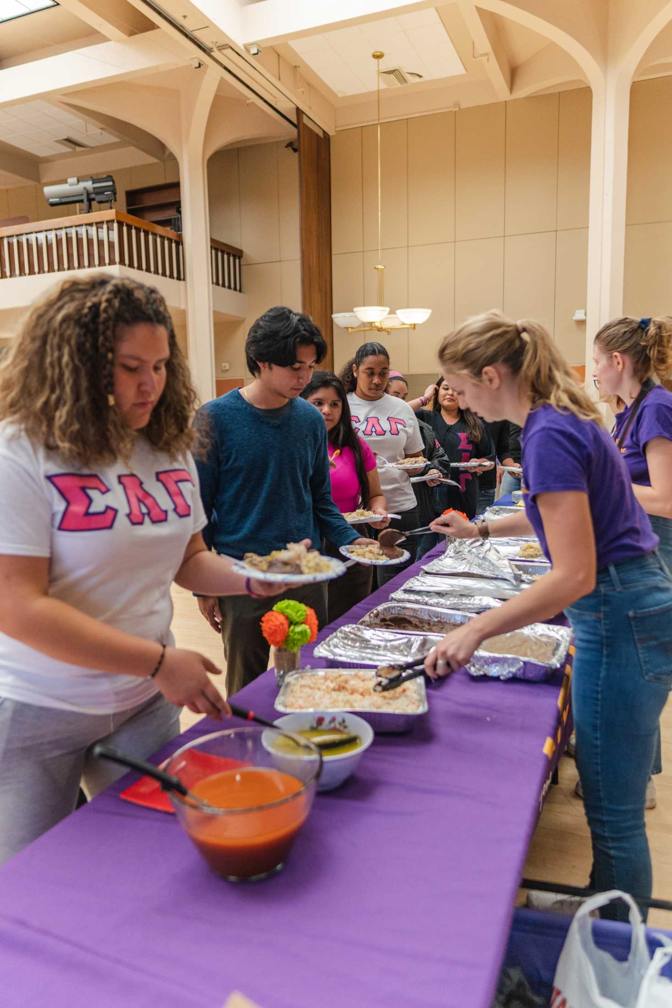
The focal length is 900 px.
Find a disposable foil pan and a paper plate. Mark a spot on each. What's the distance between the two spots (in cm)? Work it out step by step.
Disposable foil pan: pixel (372, 717), depth ≈ 196.1 cm
Paper plate: pixel (292, 577), depth ≈ 196.7 cm
Difference across the image ≈ 35.1 cm
Depth difference = 196.7 - 196.1 = 0.6 cm
Straight-line distance = sqrt(difference across the image^2 + depth difference^2) = sqrt(35.1^2 + 0.6^2) = 35.1 cm
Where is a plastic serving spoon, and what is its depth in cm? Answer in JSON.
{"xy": [152, 772], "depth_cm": 143.8}
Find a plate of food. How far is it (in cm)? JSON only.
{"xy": [290, 566], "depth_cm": 204.8}
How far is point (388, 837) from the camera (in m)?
1.64
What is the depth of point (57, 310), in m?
1.76
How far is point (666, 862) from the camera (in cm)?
284.4
